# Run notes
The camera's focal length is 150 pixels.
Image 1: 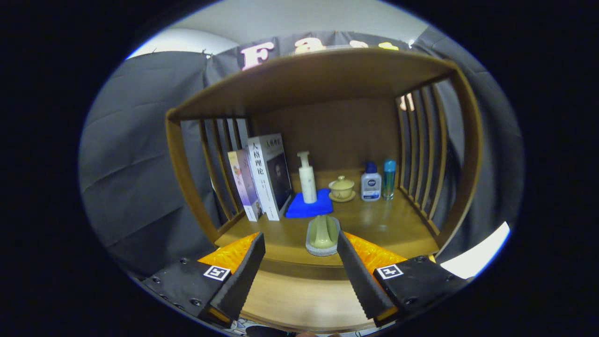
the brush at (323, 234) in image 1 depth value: 11 in
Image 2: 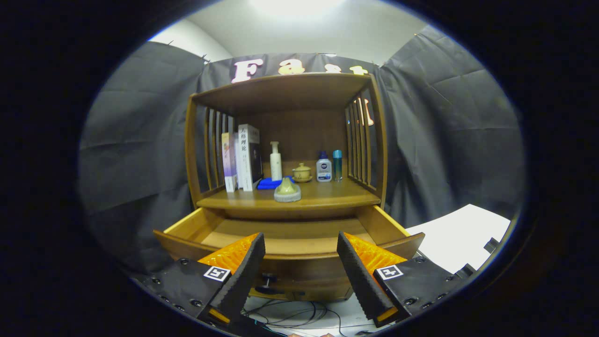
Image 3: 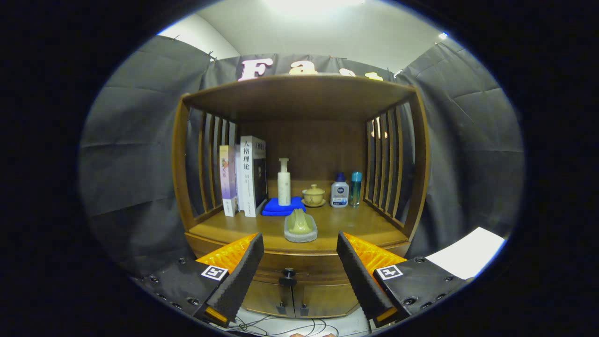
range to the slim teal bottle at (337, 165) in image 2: 24 in
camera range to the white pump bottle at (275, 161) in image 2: 23 in
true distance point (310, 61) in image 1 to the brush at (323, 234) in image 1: 13 in
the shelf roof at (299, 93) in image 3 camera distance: 12 in
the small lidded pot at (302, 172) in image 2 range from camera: 24 in
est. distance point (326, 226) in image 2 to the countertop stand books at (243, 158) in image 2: 15 in
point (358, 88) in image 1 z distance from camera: 12 in
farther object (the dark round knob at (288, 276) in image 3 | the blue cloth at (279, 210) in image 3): the blue cloth
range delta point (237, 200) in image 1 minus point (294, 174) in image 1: -5 in
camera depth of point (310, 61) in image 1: 6 in
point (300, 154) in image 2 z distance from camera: 27 in
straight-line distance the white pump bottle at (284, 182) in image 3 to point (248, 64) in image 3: 55 in
